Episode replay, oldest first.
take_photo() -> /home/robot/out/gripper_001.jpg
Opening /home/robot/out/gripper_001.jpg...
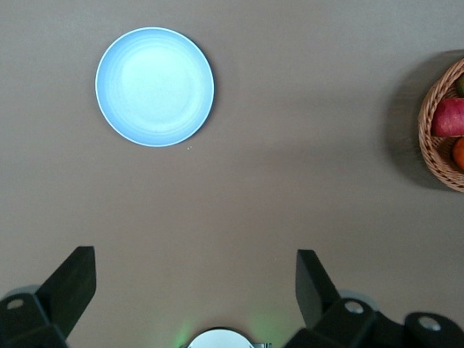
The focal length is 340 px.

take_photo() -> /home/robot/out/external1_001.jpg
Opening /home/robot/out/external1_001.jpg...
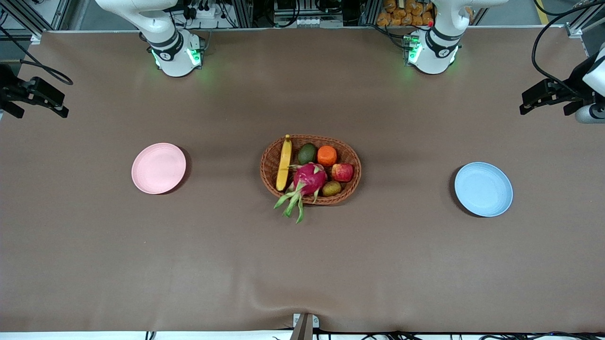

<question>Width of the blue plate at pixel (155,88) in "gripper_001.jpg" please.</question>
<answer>~7.9in</answer>
